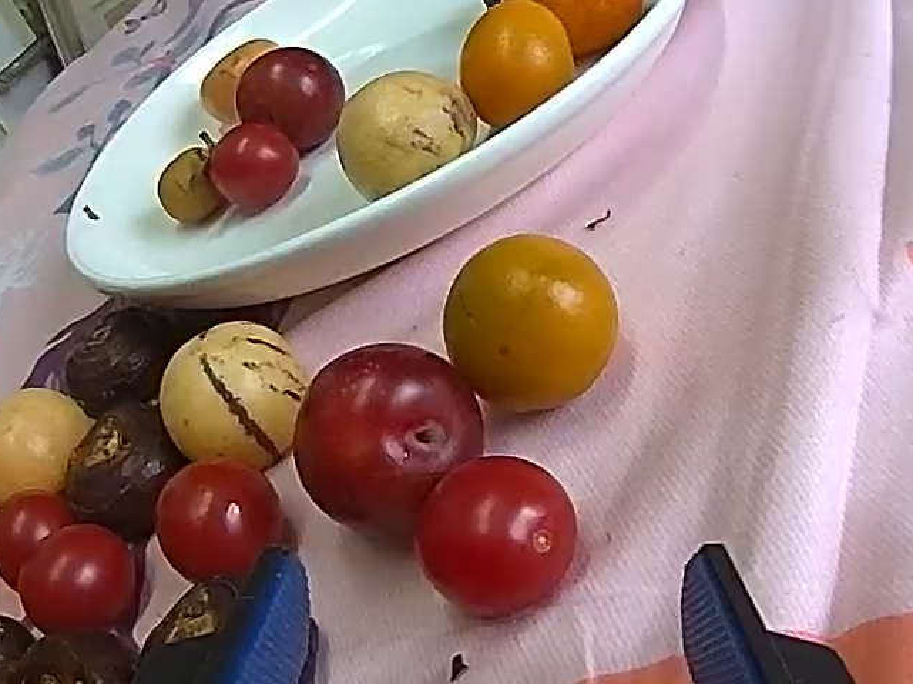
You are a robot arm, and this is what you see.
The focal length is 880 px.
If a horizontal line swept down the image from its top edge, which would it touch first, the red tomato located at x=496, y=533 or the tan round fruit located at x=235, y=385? the tan round fruit
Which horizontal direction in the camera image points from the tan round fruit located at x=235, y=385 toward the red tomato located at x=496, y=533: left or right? right
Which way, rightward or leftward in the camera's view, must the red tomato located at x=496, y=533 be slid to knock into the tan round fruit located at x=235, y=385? leftward
